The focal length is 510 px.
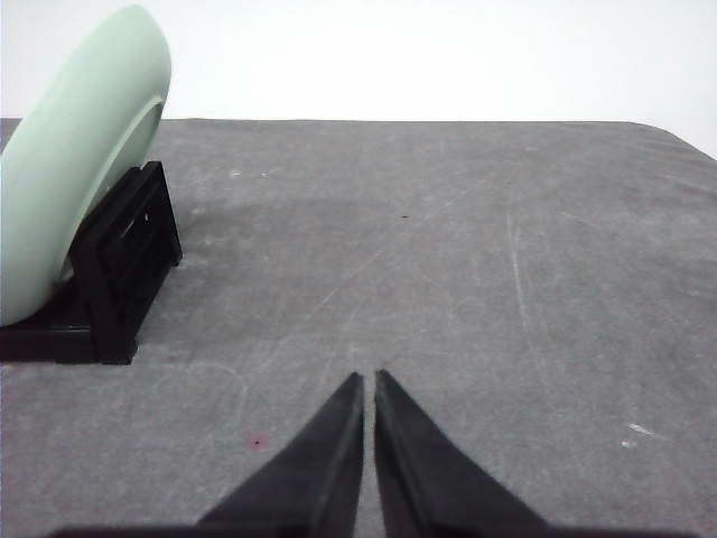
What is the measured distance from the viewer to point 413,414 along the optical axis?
100mm

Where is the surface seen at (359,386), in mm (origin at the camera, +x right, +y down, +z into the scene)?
(-2, 28, 119)

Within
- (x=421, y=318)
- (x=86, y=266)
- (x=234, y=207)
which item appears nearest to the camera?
(x=86, y=266)

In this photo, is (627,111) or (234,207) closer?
(234,207)

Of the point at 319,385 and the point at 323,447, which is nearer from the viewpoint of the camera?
the point at 323,447

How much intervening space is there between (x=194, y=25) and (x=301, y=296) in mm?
456

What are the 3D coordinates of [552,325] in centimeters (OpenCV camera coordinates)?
(11.8, 3.7, 32.5)

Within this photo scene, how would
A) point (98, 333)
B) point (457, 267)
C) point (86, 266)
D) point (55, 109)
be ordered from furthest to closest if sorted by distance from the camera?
point (457, 267), point (98, 333), point (86, 266), point (55, 109)

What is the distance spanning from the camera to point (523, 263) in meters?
0.387

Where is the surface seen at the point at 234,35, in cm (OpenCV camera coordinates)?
(-16.6, -28.9, 63.4)

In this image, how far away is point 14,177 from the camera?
0.200 meters

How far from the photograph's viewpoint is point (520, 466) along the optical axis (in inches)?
9.36

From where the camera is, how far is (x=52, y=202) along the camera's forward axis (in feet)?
0.705

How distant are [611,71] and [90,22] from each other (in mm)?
654

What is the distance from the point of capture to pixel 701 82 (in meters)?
0.671

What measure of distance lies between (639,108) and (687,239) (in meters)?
0.341

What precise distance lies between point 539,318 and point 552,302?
0.024 meters

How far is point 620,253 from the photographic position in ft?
1.321

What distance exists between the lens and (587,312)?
1.112ft

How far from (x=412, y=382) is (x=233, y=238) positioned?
208 mm

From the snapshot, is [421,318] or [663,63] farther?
[663,63]

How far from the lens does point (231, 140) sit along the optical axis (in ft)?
1.982

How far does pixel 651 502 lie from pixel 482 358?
0.107 metres
